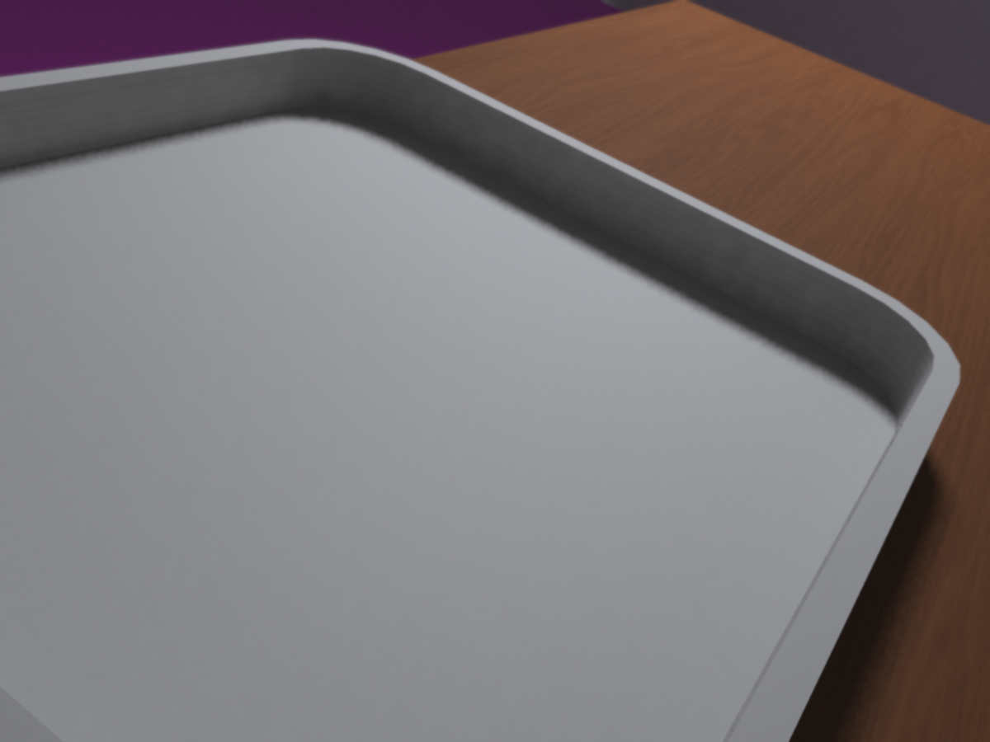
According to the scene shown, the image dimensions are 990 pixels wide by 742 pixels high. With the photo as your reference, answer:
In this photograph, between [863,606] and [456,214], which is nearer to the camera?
[863,606]

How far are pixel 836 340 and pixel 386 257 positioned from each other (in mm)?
137

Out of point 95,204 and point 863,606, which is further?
point 95,204

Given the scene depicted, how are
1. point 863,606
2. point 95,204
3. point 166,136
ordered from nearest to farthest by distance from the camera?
point 863,606 → point 95,204 → point 166,136

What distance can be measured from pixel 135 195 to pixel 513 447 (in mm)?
125

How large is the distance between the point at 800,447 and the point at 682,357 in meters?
0.041

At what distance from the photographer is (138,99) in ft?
0.966

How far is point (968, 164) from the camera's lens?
0.563 m

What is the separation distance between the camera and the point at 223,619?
0.168 m

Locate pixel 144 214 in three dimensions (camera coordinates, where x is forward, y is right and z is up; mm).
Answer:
(268, -90, 40)

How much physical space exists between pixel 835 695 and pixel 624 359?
10.6cm

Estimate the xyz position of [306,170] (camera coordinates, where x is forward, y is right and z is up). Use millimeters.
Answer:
(317, -57, 61)

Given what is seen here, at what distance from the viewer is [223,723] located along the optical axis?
153 mm

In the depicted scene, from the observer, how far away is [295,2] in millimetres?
3530

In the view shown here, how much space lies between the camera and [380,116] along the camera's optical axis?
370 mm

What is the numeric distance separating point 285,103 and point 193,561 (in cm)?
21.4

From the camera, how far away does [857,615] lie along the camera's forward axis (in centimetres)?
21.9

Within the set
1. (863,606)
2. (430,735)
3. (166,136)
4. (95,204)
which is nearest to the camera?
(430,735)

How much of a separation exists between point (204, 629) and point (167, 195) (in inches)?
5.89

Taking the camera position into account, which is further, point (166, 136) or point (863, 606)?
point (166, 136)

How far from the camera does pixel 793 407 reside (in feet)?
0.916

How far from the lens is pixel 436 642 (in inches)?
6.96

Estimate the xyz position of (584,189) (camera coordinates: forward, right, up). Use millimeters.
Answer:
(341, 29, 59)
